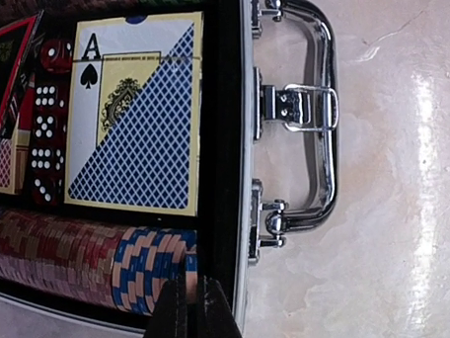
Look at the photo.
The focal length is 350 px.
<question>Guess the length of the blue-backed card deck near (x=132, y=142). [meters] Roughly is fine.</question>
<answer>Approx. 0.09m.</answer>
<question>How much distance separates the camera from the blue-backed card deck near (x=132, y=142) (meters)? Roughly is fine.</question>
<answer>Approx. 0.15m.</answer>
